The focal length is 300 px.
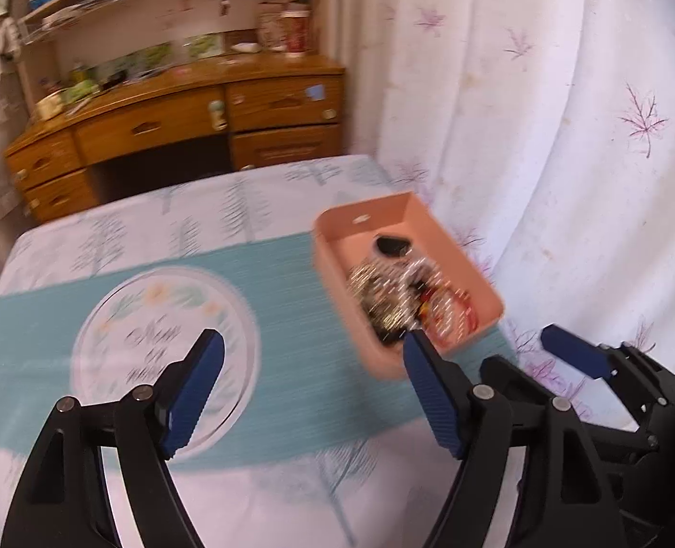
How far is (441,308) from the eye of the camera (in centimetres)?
26.5

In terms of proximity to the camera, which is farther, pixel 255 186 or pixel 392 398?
pixel 255 186

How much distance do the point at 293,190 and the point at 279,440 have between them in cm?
31.6

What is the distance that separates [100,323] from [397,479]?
1.044 ft

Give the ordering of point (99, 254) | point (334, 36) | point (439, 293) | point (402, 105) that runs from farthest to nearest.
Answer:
point (334, 36), point (402, 105), point (99, 254), point (439, 293)

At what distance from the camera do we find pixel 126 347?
22.7 cm

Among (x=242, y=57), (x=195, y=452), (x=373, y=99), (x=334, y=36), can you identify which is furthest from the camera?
(x=242, y=57)

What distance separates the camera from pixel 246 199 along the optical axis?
37.7 cm

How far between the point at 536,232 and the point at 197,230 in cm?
42.1

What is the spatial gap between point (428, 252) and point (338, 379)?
17.0 cm

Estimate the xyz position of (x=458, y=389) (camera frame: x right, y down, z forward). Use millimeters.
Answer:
(37, 35, 79)

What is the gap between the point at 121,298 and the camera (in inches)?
10.25

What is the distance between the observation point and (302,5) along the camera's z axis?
31.12 inches

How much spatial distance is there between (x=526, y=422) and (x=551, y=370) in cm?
41.2

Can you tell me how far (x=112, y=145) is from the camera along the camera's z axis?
62.7 cm

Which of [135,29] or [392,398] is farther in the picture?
[135,29]

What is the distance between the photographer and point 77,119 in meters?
0.51

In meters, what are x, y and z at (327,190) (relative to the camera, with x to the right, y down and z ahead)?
(-0.013, -0.117, 0.401)

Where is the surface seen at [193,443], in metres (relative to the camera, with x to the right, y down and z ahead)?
(-0.110, 0.137, 0.186)

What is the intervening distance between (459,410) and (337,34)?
1.02 meters

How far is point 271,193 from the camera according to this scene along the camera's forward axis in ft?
1.28

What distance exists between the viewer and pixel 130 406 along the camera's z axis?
0.199 feet

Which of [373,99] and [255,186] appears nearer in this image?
[255,186]
